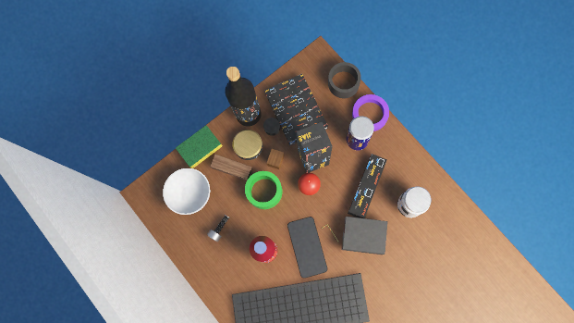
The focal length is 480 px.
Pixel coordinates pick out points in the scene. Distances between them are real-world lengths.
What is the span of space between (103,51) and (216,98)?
0.639m

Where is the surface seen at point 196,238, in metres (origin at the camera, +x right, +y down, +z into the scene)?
(-0.255, 0.217, 1.361)

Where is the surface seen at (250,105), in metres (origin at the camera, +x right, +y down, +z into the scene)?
(-0.095, -0.149, 1.283)

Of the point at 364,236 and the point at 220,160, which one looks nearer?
the point at 364,236

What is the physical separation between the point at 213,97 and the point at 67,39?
0.831 meters

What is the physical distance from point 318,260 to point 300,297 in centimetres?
11.1

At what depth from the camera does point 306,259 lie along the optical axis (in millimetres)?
1325

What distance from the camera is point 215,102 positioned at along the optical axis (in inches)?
94.75

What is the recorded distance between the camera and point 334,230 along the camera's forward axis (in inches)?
53.07

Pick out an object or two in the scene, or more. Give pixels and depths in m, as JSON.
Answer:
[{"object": "keyboard", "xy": [299, 308], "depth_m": 1.290}, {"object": "box", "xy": [364, 235], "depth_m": 1.288}, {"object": "can", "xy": [248, 144], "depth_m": 1.381}, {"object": "block", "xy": [275, 159], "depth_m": 1.367}]

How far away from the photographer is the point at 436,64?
2401 millimetres

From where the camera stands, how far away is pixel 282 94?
4.674 feet

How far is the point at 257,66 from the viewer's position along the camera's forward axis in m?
2.441

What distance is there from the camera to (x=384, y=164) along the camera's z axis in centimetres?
134.7

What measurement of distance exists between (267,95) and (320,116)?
167 millimetres

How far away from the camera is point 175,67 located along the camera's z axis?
2460 mm
